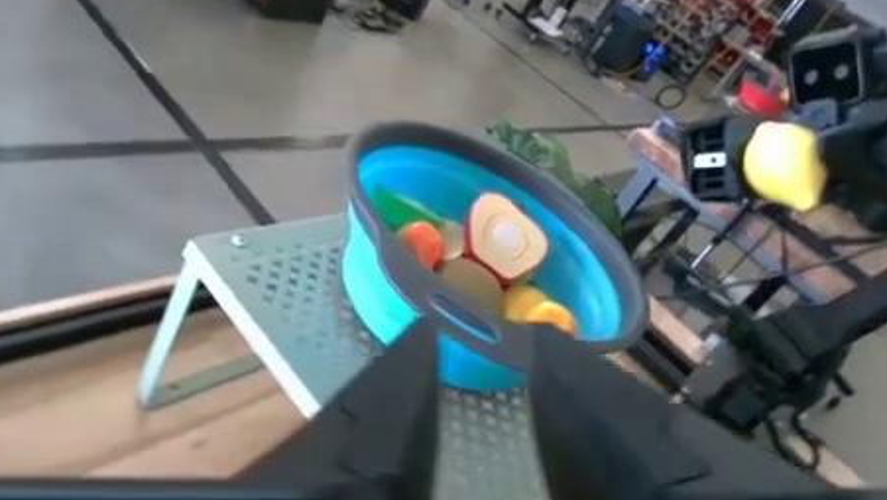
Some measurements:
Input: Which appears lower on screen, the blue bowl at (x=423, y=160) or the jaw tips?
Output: the jaw tips
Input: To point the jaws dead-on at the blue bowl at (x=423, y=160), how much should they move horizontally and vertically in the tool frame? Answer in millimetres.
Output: 9 to the left, 38 down
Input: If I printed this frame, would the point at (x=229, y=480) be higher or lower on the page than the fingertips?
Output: lower
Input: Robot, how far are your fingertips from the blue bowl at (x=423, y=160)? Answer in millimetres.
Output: 328
